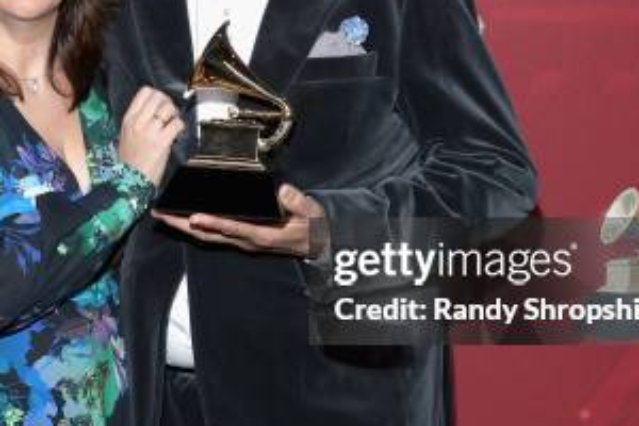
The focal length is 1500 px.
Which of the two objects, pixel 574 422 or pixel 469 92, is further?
pixel 574 422

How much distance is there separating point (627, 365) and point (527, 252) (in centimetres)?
38

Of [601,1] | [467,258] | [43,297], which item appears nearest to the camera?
[43,297]

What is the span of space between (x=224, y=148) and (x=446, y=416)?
2.45 feet

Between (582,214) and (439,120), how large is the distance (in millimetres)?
1055

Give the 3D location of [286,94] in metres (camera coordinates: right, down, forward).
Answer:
(-0.05, -0.19, 2.44)

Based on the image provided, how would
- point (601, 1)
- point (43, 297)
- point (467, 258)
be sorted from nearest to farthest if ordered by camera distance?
point (43, 297) < point (467, 258) < point (601, 1)

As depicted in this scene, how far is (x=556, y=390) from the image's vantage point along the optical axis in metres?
3.59

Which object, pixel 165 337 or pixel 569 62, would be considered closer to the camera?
pixel 165 337

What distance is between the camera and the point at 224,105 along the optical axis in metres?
2.33

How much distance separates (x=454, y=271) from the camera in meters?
2.81

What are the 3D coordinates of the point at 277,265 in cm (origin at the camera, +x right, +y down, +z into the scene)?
(-7, 9, 249)

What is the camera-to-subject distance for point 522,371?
3.57 metres

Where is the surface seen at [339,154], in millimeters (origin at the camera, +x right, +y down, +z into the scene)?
(33, -98, 2502)

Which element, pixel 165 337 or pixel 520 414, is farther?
pixel 520 414

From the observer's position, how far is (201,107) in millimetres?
2335

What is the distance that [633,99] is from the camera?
3506 mm

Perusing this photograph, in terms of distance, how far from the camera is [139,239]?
2491 millimetres

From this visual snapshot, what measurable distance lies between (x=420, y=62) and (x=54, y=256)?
74cm

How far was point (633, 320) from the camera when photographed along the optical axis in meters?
3.62

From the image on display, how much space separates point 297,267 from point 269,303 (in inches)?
3.0

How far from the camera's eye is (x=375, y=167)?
99.6 inches

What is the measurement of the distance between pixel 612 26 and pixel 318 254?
135cm
